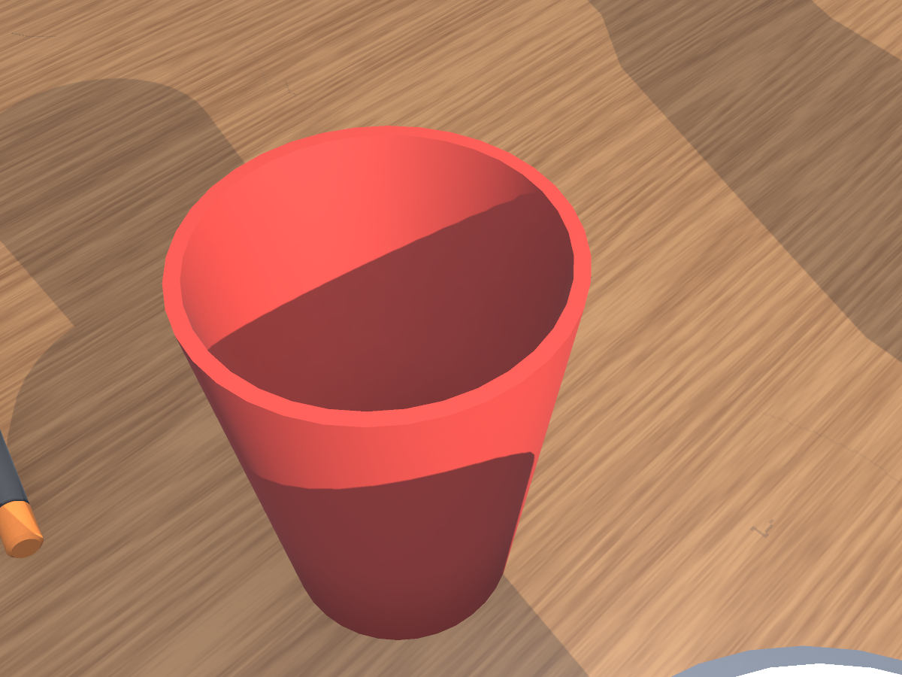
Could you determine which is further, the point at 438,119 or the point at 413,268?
the point at 438,119

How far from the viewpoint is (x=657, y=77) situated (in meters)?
0.381

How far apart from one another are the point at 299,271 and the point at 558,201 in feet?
0.195

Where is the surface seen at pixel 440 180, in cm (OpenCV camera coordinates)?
(-0.2, -3.2, 21.0)

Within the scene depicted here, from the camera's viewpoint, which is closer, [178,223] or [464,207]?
[464,207]

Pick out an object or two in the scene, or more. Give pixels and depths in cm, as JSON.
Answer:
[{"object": "cup", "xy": [383, 324], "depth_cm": 23.8}]

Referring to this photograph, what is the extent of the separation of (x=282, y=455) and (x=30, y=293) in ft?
0.564

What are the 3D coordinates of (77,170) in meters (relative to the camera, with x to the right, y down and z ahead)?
(-0.125, -0.056, 0.349)

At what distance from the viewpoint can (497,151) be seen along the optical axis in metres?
0.202

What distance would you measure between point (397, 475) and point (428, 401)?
0.268ft

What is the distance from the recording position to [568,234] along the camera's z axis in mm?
186

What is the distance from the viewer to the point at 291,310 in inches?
8.79

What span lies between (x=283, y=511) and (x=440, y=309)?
0.199ft

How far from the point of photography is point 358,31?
0.403m

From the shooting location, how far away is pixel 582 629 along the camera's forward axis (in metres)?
0.238

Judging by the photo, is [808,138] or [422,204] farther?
[808,138]

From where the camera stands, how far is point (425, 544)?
0.196 meters

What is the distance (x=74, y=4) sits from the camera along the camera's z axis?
16.43 inches
